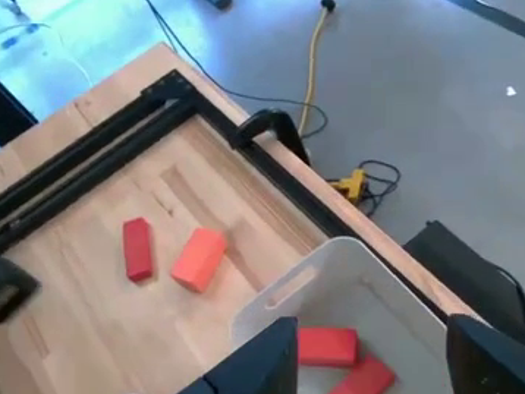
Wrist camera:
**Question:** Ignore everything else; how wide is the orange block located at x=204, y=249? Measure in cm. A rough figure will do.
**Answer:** 4 cm

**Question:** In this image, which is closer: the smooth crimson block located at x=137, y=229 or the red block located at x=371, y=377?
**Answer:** the red block

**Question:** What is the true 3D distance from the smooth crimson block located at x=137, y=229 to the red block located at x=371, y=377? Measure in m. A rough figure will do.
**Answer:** 0.32 m

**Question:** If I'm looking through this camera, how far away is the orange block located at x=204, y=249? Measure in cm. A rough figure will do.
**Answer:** 51 cm

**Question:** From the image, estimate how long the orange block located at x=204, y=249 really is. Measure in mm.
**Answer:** 67 mm

